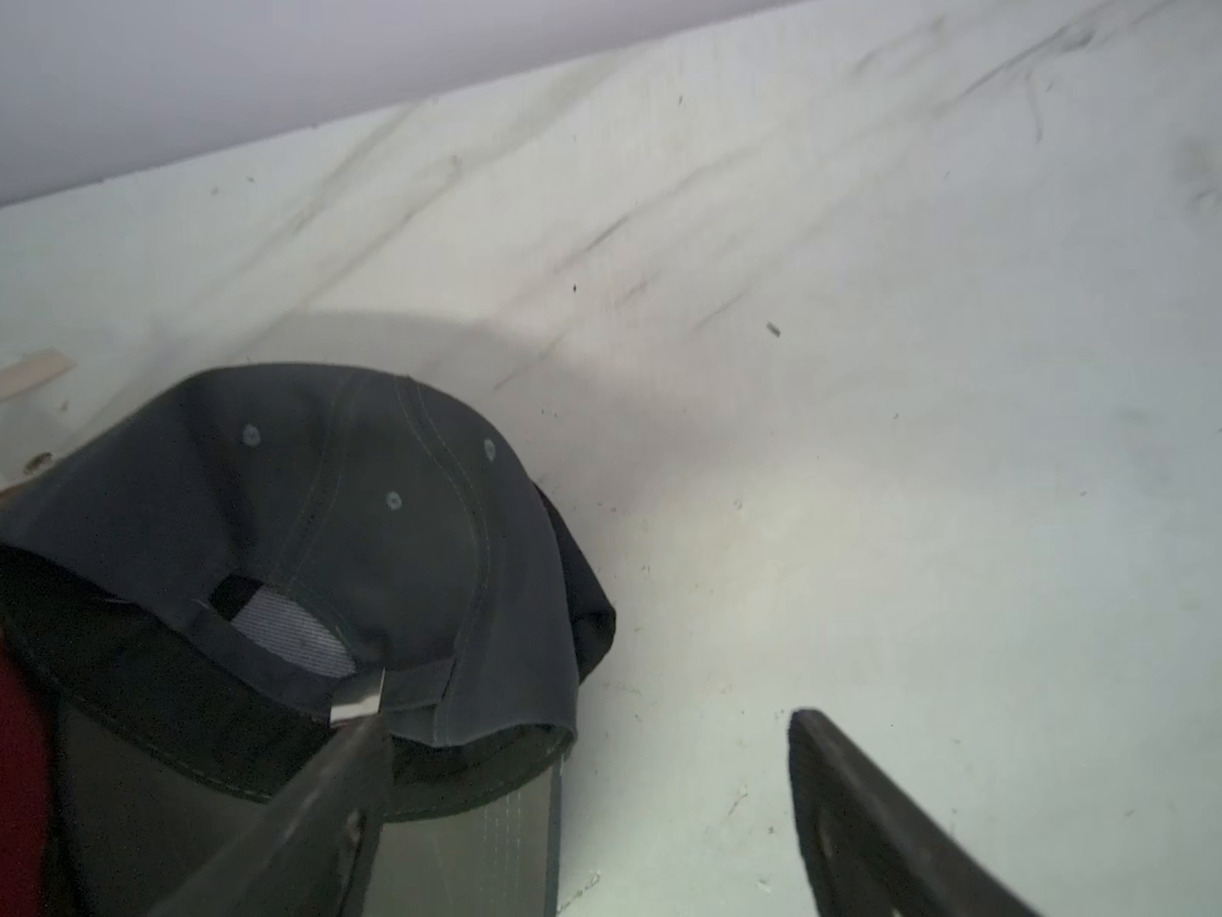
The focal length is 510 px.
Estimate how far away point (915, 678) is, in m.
0.20
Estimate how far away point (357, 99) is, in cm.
34.2
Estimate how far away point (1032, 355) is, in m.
0.21
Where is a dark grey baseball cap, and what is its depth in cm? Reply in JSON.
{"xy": [302, 539], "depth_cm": 22.6}
